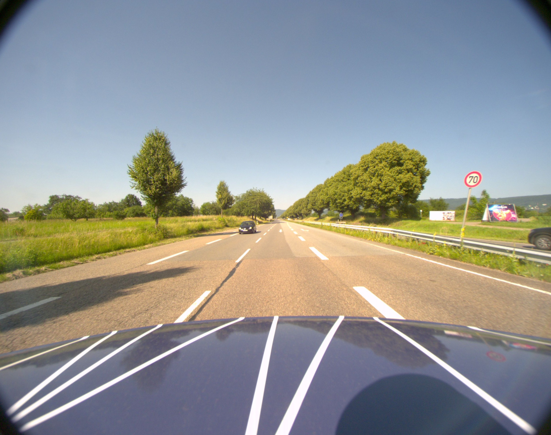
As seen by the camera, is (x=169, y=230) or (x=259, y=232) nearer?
(x=169, y=230)

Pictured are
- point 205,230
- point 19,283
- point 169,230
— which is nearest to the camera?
point 19,283

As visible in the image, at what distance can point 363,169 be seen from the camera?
41131 millimetres

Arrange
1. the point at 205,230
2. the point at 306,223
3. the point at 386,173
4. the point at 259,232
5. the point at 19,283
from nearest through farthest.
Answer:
the point at 19,283, the point at 259,232, the point at 205,230, the point at 386,173, the point at 306,223

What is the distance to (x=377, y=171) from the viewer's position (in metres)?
36.9

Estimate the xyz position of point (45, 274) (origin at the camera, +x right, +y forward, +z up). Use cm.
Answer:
(-803, 673, -191)

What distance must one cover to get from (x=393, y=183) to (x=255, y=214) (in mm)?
42410

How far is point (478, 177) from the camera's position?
6.91 metres

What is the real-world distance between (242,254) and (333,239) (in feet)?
24.0

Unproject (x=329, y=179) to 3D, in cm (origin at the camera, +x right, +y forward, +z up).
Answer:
(1813, 6684, 1380)

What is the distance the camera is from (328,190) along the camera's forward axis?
62996 mm

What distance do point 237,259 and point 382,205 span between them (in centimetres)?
3891

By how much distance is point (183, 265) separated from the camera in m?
7.56

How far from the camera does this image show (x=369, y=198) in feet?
116

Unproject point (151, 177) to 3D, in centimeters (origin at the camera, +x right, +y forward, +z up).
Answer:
(-1046, 1617, 356)

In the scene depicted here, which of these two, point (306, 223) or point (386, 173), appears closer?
point (386, 173)

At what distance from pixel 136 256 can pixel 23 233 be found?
9657 millimetres

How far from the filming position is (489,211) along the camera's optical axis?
82.2 ft

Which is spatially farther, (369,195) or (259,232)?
(369,195)

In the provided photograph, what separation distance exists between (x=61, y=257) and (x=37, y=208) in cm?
6607

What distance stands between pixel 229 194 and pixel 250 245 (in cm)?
2473

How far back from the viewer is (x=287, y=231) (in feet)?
72.5

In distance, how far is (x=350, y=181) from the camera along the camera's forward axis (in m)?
52.8
